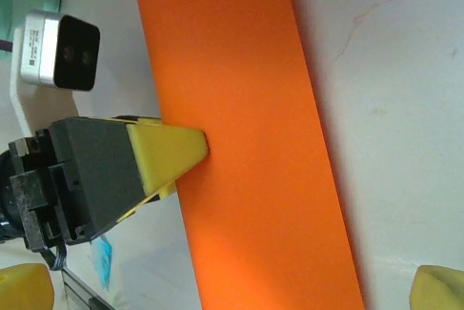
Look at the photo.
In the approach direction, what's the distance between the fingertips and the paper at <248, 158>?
10.0cm
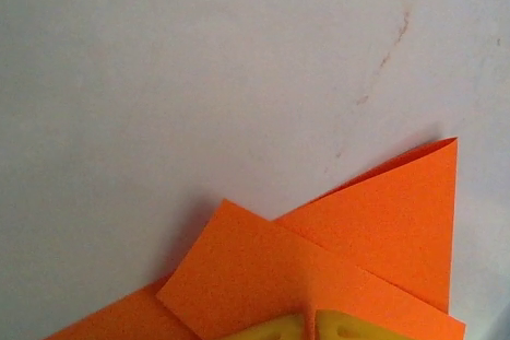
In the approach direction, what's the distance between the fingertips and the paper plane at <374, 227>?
1.6cm
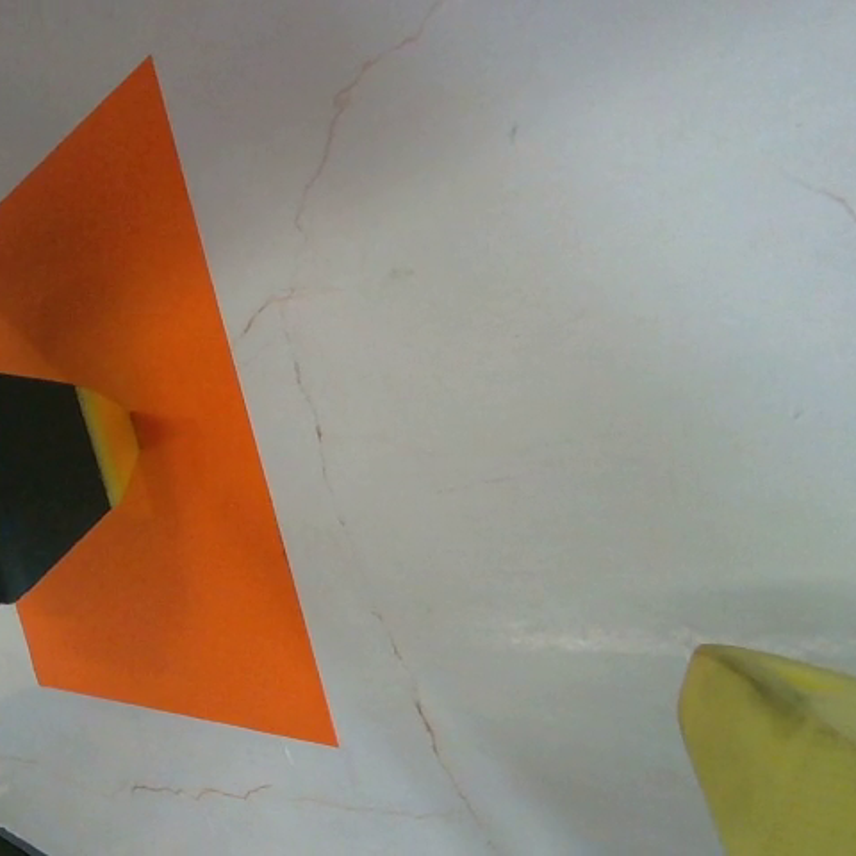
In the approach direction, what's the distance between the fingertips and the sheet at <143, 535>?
12.8cm
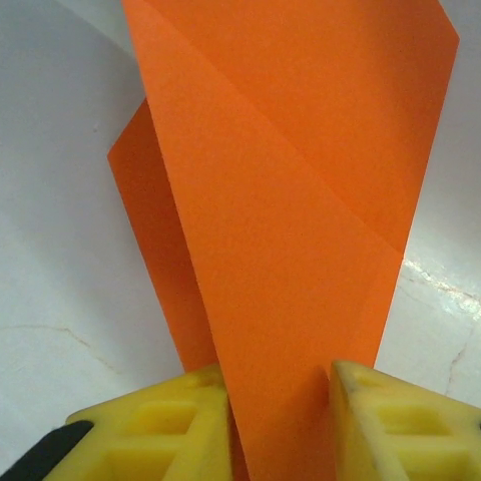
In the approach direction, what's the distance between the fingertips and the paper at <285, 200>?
2.1cm
